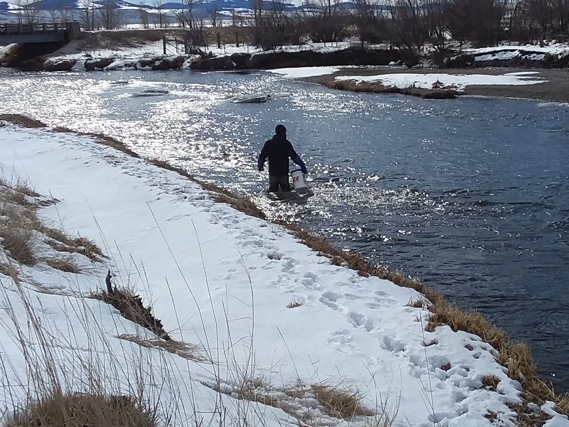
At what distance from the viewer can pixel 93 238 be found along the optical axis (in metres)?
12.9

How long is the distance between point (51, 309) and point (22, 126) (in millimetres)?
21789

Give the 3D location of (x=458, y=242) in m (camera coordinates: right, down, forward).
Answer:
(3.04, 0.50, 12.34)

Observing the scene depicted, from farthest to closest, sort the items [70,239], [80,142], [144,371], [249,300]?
[80,142] → [70,239] → [249,300] → [144,371]

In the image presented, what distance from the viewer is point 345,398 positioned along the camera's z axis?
20.4ft

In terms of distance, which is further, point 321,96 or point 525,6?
point 525,6

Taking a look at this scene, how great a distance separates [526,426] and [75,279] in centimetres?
605

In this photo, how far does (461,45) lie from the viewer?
66.0 meters

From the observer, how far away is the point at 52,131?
2606 centimetres

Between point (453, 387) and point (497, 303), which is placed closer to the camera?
point (453, 387)

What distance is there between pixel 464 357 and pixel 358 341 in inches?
45.4

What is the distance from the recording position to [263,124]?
29561mm

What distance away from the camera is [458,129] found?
25.1 meters

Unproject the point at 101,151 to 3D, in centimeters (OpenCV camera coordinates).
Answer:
(-481, -168, 2085)

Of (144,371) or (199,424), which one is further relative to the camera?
(144,371)

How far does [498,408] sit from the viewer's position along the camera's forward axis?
20.0ft

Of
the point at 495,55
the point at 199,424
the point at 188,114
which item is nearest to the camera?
the point at 199,424

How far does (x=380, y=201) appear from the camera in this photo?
15.7 meters

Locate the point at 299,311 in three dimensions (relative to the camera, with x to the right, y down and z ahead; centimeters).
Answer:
(20, 114, 848)

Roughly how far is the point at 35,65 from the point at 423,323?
78609 millimetres

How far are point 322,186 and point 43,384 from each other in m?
13.5

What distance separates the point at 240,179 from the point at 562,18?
178 ft

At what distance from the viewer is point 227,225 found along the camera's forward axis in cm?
1212
